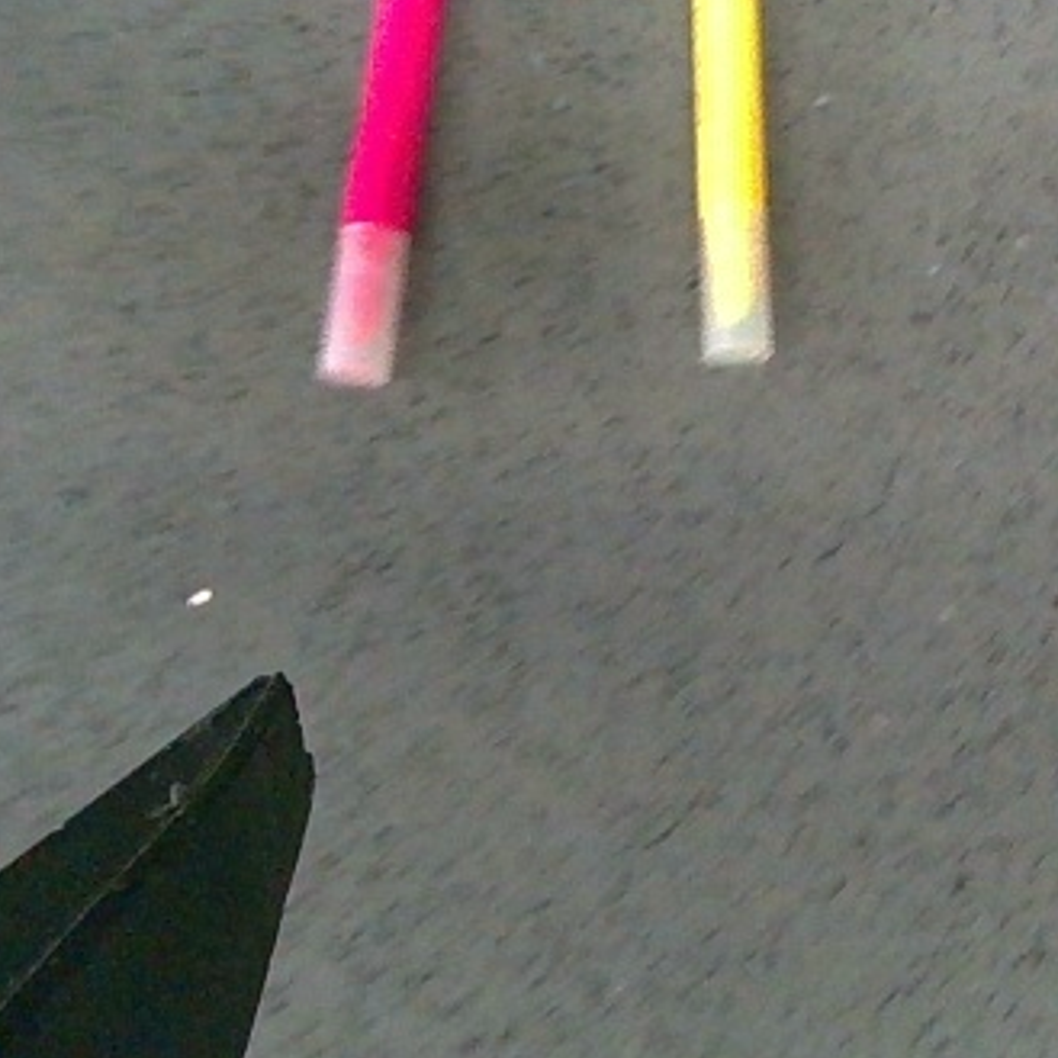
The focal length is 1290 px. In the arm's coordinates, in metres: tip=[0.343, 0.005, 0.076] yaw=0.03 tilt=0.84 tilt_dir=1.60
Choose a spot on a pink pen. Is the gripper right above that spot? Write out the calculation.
Pink pen: at (397, 98)
Where the gripper would land: (726, 803)
Offset right in the image ≈ -0.080 m
Offset up in the image ≈ 0.158 m
Image right, in the arm's axes = (cos(yaw), sin(yaw)) = (cos(0.03), sin(0.03)) = (1.000, 0.030)
Image up, in the arm's axes = (-sin(yaw), cos(yaw)) = (-0.030, 1.000)
Move = offset right × image right + offset up × image up = -0.080 × (1.000, 0.030) + 0.158 × (-0.030, 1.000) = (-0.085, 0.156) m
Target = tip + move = (0.343, 0.005) + (-0.085, 0.156) = (0.258, 0.161) m
Distance to move = √((-0.085)² + 0.156²) = 0.178 m
Lined up (within 0.02 m)? 0.178 ≥ 0.02, so no
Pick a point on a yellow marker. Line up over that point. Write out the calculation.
Yellow marker: at (731, 98)
Where the gripper would land: (726, 803)
Offset right in the image ≈ -0.001 m
Offset up in the image ≈ 0.162 m
Image right, in the arm's axes = (cos(yaw), sin(yaw)) = (cos(0.03), sin(0.03)) = (1.000, 0.030)
Image up, in the arm's axes = (-sin(yaw), cos(yaw)) = (-0.030, 1.000)
Move = offset right × image right + offset up × image up = -0.001 × (1.000, 0.030) + 0.162 × (-0.030, 1.000) = (-0.006, 0.162) m
Target = tip + move = (0.343, 0.005) + (-0.006, 0.162) = (0.337, 0.167) m
Distance to move = √((-0.006)² + 0.162²) = 0.162 m
Lined up before moving (within 0.02 m)? 0.162 ≥ 0.02, so no
